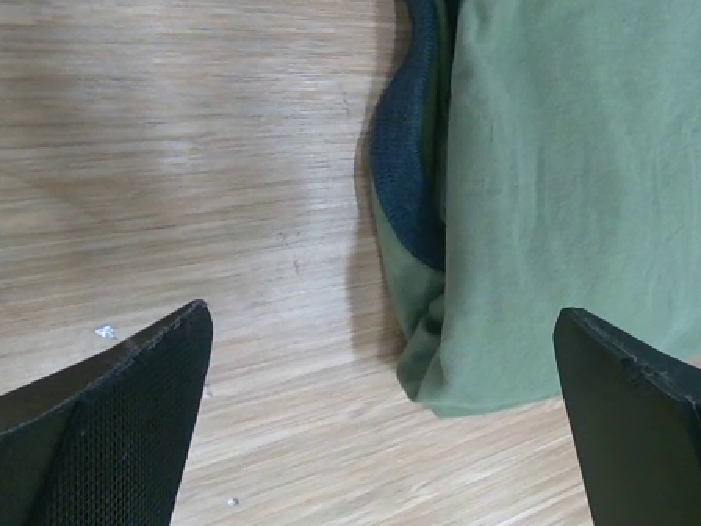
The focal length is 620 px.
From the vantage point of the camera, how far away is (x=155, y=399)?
11.4 centimetres

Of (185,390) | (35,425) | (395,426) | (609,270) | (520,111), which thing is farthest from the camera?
(395,426)

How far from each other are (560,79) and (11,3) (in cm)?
15.1

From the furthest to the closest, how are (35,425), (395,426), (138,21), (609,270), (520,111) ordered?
(395,426), (609,270), (520,111), (138,21), (35,425)

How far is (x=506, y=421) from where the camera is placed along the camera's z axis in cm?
27.0

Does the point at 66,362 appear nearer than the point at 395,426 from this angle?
Yes

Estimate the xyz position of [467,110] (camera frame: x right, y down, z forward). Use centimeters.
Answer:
(3.4, -4.5, 17.8)

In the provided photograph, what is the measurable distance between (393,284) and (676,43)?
13.1 centimetres

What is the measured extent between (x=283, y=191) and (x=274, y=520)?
0.120 metres

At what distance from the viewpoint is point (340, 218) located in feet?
0.669

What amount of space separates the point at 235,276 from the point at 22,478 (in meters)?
0.120

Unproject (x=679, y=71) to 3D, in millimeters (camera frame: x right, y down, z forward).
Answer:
(118, -69, 208)

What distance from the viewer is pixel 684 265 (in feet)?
0.748

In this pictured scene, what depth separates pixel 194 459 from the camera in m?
0.204

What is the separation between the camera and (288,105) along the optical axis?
0.185 metres

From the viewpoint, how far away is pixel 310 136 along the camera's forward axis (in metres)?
0.191

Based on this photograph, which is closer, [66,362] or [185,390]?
[185,390]

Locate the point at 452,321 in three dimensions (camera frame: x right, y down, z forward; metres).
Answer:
(0.032, 0.018, 0.188)

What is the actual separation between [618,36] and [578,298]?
0.088 meters

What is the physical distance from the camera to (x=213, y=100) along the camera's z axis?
17.5cm

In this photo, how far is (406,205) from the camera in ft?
0.647

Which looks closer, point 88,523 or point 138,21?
point 88,523

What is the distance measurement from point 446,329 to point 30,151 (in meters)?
0.124
